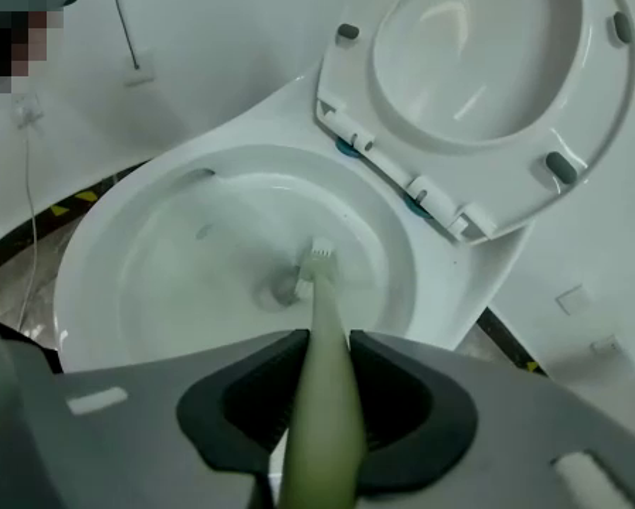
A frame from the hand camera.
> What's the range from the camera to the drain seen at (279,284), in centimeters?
40.4 cm from the camera.
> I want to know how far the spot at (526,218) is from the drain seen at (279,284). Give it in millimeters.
Around 390 mm, point to point.
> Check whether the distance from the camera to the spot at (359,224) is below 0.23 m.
Nope
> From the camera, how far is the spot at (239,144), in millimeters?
The camera is 263 mm from the spot at (239,144).
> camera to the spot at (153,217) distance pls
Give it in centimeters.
About 23.8 cm.
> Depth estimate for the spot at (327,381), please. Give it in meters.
It's about 0.091 m away.
